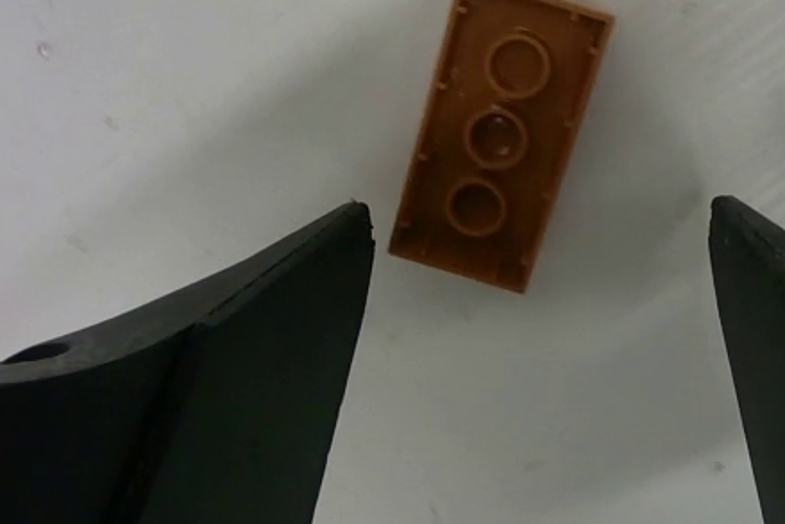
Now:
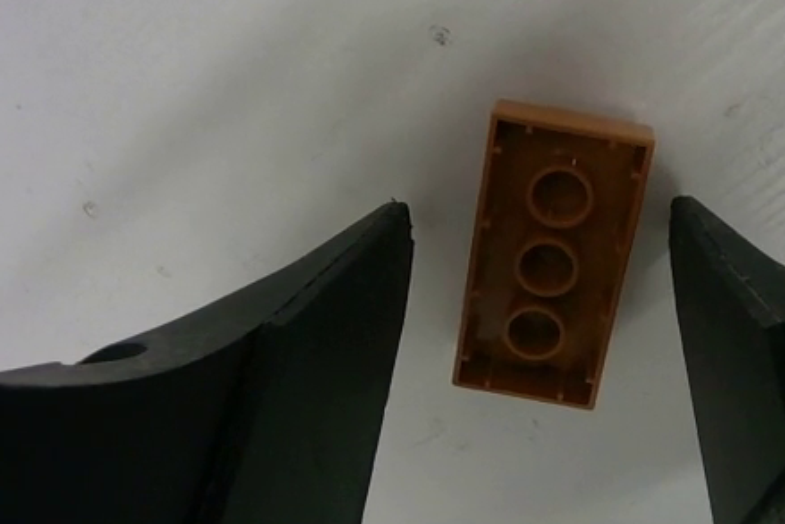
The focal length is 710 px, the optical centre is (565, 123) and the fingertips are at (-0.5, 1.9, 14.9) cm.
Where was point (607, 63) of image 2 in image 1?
out of view
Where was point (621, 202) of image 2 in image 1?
[575, 76]
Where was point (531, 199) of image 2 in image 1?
[489, 65]
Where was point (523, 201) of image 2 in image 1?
[480, 66]
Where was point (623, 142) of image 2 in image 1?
[584, 14]
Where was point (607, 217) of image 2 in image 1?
[560, 90]
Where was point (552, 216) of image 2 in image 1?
[508, 85]
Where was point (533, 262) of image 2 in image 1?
[483, 132]
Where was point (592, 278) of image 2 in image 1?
[539, 152]
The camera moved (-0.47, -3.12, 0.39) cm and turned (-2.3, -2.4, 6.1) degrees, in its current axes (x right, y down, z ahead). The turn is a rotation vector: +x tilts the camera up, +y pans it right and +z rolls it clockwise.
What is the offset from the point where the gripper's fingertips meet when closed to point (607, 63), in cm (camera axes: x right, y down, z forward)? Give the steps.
In image 1: out of view, so can't triangulate
Depth ≈ 14.4 cm
Right of the camera = (x - centre x) × depth / focal length = (607 - 565) × 14.4 / 710 = 0.9 cm
Down from the camera = (y - centre y) × depth / focal length = (63 - 123) × 14.4 / 710 = -1.2 cm
From the fingertips = (right, down, depth) - fingertips = (0.9, -1.2, 14.4) - (-0.5, 1.9, 14.9) = (1.4, -3.1, -0.5) cm
Would the fingertips close on that exact spot? no
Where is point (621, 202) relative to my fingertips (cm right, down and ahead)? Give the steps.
In image 1: (575, 76)
Lens distortion: small
Corrected for the turn = (575, 76) rotated by (2.3, 2.4, -6.1) degrees = (598, 45)
Parallax in y = 45 - 202 = -157 px
Pixels from centre = 45 - 123 = -78 px
Depth = (focal length × move down - pixels from centre × move ahead) / parallax = (710 × (-3.12) - (-78) × 0.39) / (-157) = (-2215.2 - (-30.42)) / (-157) = -2184.78 / (-157) = 13.9 cm
Right of the camera = (x - centre x) × depth / focal length = (621 - 565) × 13.9 / 710 = 1.1 cm
Down from the camera = (y - centre y) × depth / focal length = (202 - 123) × 13.9 / 710 = 1.5 cm
From the fingertips = (right, down, depth) - fingertips = (1.1, 1.5, 13.9) - (-0.5, 1.9, 14.9) = (1.6, -0.4, -1.0) cm
Would the fingertips close on that exact spot? yes
